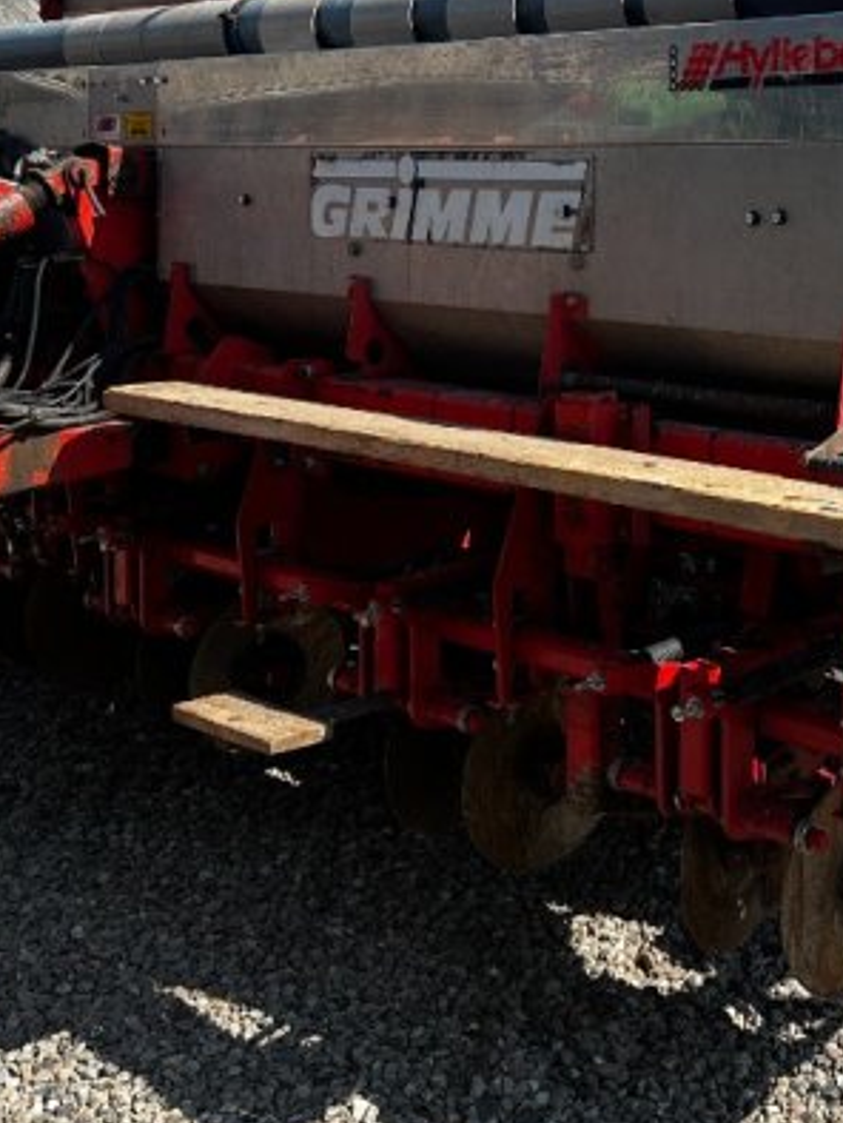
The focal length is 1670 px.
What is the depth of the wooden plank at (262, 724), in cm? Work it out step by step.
Edge pixels: (174, 703), (321, 745)
Actual size ≈ 31.4 cm
Size in the image = sqrt((321 - 174)^2 + (745 - 703)^2) = 153 px
Distance from the camera = focal length * actual size / size in the image = 1670 * 31.4 / 153 = 342.7 cm
